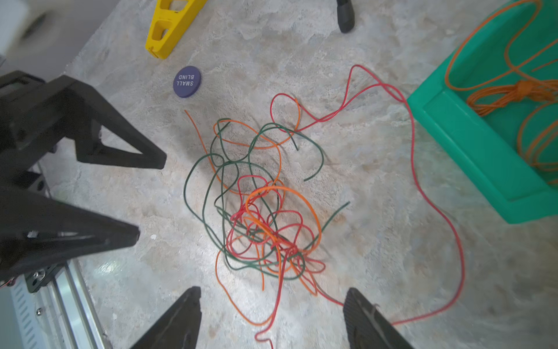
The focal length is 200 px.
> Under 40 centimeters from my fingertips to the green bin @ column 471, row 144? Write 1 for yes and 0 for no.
1
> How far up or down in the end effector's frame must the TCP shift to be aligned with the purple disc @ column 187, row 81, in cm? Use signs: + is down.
-8.6
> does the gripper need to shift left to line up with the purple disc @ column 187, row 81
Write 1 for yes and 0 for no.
1
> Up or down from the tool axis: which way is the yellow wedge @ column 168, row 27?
up
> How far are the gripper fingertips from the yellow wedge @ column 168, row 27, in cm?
42.5
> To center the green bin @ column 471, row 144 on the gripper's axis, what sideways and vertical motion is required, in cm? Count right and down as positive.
15.7, -4.5
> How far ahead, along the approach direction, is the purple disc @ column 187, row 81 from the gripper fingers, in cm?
27.7
